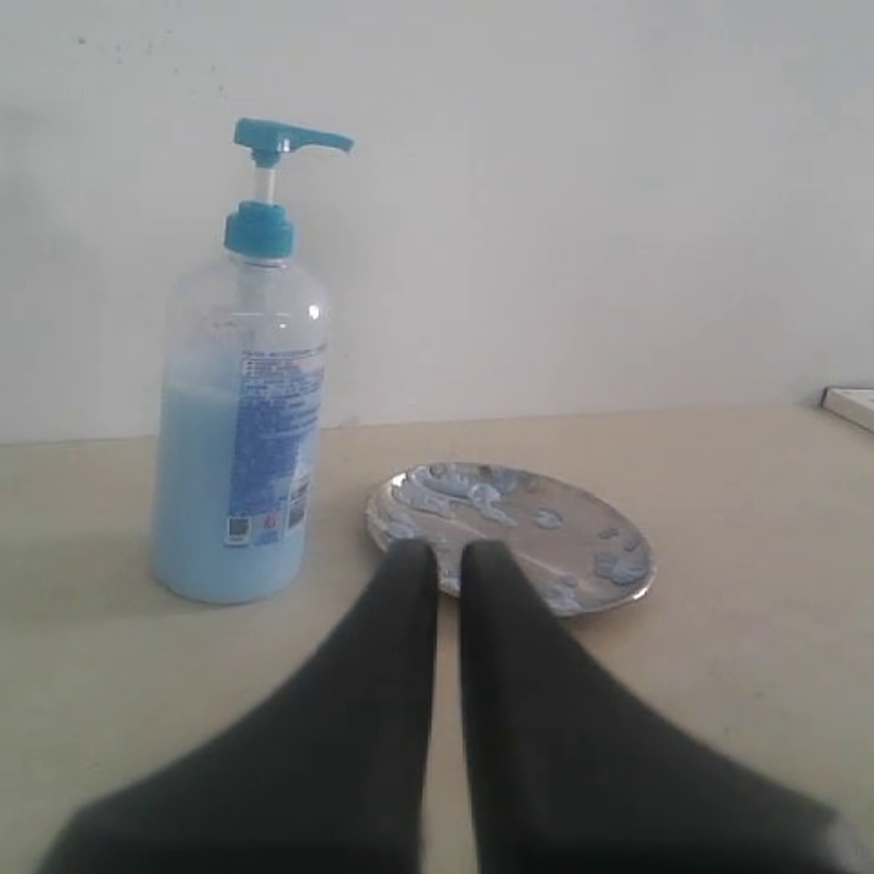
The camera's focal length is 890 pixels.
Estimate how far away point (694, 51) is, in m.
0.795
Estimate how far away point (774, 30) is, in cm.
82.4
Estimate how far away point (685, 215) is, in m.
0.877
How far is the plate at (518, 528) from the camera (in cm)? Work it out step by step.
Physical span: about 20.2 cm
Edges: (366, 509), (654, 563)
Span in the image = sqrt((654 - 366)^2 + (563 - 509)^2) = 293 px
Depth = focal length * physical span / span in the image = 890 * 20.2 / 293 = 61.4 cm
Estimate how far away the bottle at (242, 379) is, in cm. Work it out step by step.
Physical span: about 27.4 cm
Edges: (217, 603), (272, 121)
Span in the image = sqrt((272 - 217)^2 + (603 - 121)^2) = 485 px
Depth = focal length * physical span / span in the image = 890 * 27.4 / 485 = 50.3 cm
